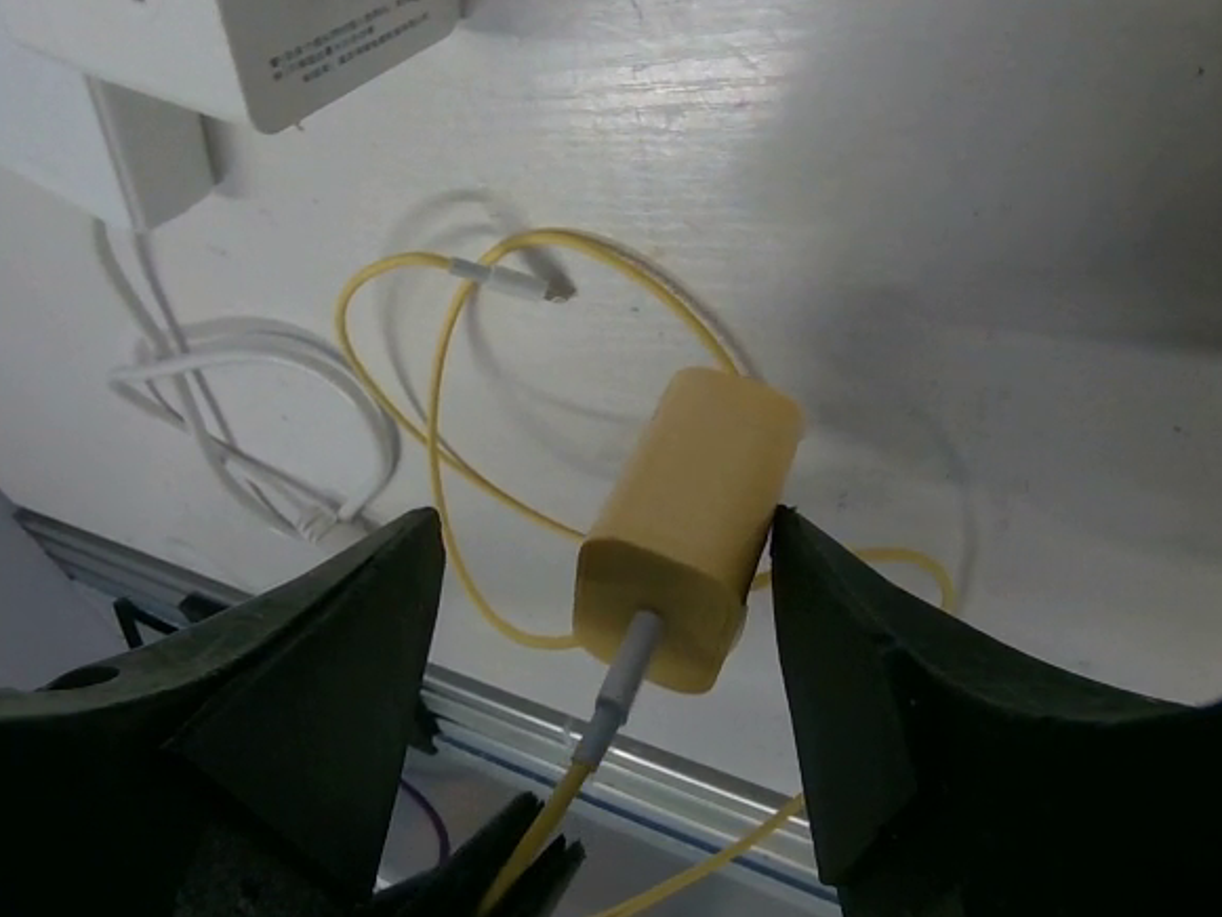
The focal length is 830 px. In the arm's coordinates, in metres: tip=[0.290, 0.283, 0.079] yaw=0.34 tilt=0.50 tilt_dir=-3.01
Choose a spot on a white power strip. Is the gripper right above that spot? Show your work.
White power strip: pixel (114, 150)
Where the gripper would land: (746, 326)
Offset right in the image ≈ -0.162 m
Offset up in the image ≈ 0.023 m
Image right, in the arm's axes = (cos(yaw), sin(yaw)) = (cos(0.34), sin(0.34)) = (0.943, 0.333)
Image up, in the arm's axes = (-sin(yaw), cos(yaw)) = (-0.333, 0.943)
Move = offset right * image right + offset up * image up = -0.162 * (0.943, 0.333) + 0.023 * (-0.333, 0.943) = (-0.160, -0.032) m
New position = tip + move = (0.290, 0.283) + (-0.160, -0.032) = (0.130, 0.251) m
Distance to move = sqrt((-0.160)^2 + (-0.032)^2) = 0.163 m
Lined up (within 0.02 m)? 0.163 >= 0.02, so no
